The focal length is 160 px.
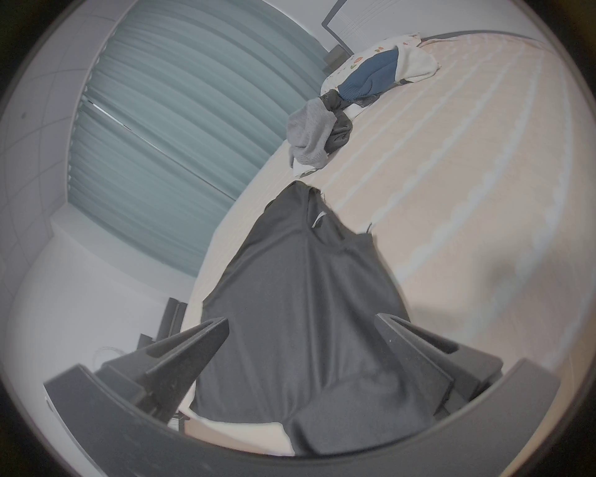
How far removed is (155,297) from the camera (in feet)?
5.629

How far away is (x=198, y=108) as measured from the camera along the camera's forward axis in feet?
3.357

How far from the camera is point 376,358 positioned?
10.6 cm

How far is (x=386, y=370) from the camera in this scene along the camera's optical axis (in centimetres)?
9.4

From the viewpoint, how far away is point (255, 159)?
4.618ft

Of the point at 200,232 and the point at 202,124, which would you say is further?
the point at 200,232

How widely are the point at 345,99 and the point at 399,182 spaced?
40.1 cm

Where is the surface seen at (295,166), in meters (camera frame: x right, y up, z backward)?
(-0.007, 0.201, -0.427)

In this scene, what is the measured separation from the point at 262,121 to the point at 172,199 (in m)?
1.255

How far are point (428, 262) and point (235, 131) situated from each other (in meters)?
1.620

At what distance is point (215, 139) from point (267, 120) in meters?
0.498

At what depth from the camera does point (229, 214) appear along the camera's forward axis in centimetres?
117.1

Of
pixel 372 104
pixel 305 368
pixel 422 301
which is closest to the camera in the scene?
pixel 422 301

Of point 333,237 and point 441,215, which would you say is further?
point 333,237

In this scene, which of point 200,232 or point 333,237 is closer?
point 333,237

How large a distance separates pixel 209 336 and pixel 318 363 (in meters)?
0.126

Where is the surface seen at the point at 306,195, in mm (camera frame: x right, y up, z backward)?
(18, 86, -320)

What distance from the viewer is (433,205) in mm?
136

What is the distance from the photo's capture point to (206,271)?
861mm

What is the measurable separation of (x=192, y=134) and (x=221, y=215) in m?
0.881

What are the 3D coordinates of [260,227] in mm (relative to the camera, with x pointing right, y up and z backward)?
(-97, 29, -414)

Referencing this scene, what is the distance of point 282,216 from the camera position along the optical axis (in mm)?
362

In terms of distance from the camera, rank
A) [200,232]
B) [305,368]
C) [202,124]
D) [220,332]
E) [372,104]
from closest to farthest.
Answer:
1. [220,332]
2. [305,368]
3. [372,104]
4. [202,124]
5. [200,232]
